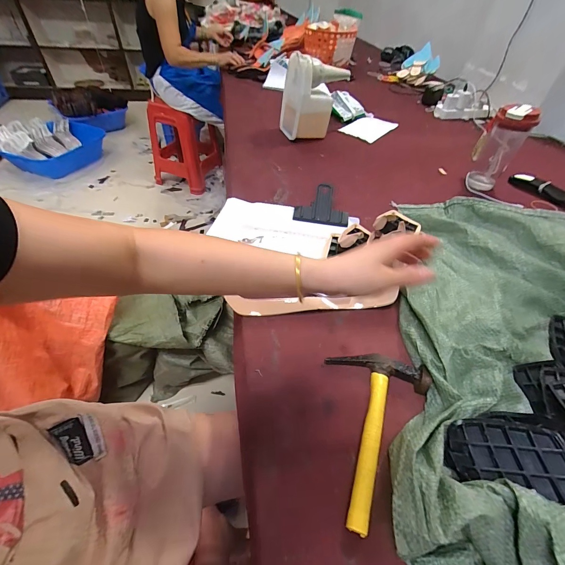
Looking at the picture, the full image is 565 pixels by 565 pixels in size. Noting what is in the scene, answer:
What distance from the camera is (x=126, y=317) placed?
0.82m

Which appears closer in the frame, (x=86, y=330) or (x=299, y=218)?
(x=299, y=218)

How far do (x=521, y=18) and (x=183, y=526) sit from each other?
1.68 meters

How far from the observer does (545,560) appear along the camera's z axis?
0.781ft

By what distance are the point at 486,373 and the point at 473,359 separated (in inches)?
0.91

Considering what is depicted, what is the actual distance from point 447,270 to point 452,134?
79.4 centimetres

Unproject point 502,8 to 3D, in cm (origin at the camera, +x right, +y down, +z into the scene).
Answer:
(79.0, -98.3, 104.3)

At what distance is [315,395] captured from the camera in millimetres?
383

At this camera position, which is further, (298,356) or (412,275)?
(298,356)

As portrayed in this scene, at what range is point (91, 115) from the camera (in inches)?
83.55

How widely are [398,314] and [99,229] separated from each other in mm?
422

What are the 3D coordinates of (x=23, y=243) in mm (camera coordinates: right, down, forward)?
(-193, -29, 217)

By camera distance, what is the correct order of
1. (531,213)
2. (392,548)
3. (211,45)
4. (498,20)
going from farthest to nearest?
(211,45) > (498,20) > (531,213) > (392,548)

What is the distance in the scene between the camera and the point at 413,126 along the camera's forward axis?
1.05 m

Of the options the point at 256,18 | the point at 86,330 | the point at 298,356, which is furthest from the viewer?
the point at 256,18

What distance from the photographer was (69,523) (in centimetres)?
28.3

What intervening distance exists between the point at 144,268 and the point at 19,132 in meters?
2.37

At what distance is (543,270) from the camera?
48.9cm

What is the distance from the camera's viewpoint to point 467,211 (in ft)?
2.02

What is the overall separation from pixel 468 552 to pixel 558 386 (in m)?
0.25

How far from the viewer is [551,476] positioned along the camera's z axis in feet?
0.98

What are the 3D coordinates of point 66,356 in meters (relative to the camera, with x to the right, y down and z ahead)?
(-0.569, 0.194, 0.763)

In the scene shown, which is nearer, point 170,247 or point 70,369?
point 170,247
